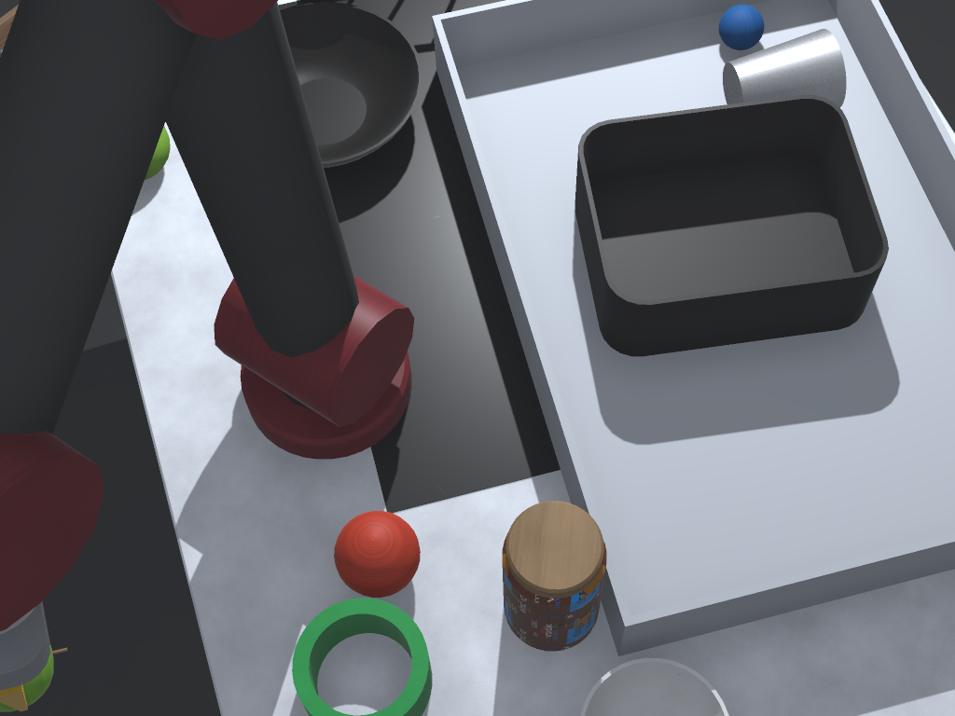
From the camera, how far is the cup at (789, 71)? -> approx. 1239 mm
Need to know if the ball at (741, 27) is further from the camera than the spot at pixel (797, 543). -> yes
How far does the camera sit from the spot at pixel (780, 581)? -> approx. 1007 mm
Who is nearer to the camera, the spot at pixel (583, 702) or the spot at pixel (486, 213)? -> the spot at pixel (583, 702)
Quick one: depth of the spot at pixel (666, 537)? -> approx. 1102 mm
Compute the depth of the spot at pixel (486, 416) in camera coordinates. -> approx. 1161 mm
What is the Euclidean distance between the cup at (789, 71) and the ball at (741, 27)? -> approx. 89 mm
